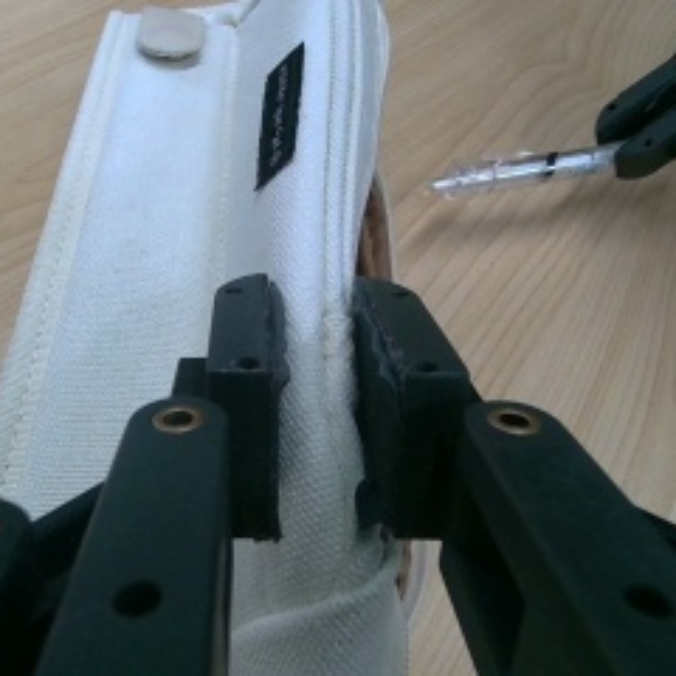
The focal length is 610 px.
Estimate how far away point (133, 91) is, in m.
0.223
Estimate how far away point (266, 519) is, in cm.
8.8
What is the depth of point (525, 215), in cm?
26.5
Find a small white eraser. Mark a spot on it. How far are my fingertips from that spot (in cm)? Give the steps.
Where the fingertips would meet: pixel (328, 349), depth: about 11.2 cm
Small white eraser: pixel (170, 35), depth: about 23.2 cm
Forward = object depth - fingertip depth = 23.2 - 11.2 = 12.0 cm
Right of the fingertips: about -4.9 cm
Down from the fingertips: about -11.8 cm
Distance = sqrt(forward^2 + right^2 + down^2) = sqrt(12.0^2 + (-4.9)^2 + (-11.8)^2) = 17.5 cm
